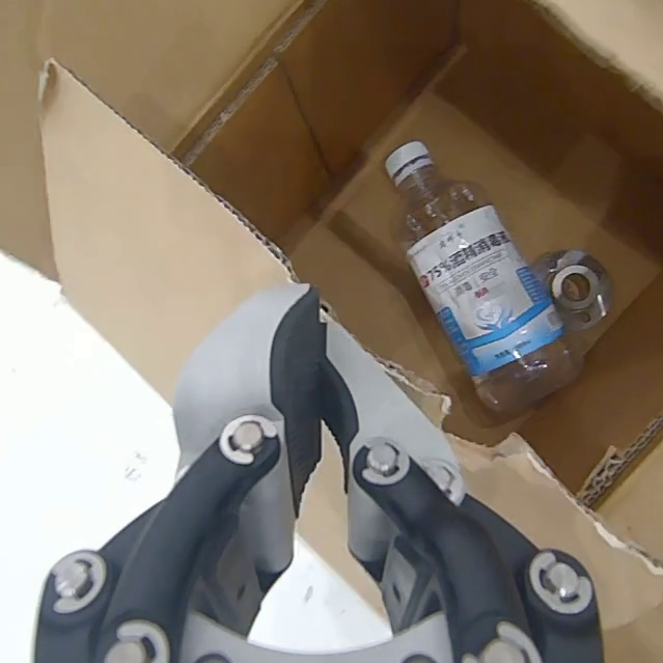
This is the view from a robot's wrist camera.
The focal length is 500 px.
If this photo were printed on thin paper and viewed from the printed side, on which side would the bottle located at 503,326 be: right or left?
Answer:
right
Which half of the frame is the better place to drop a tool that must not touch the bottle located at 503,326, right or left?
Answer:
left
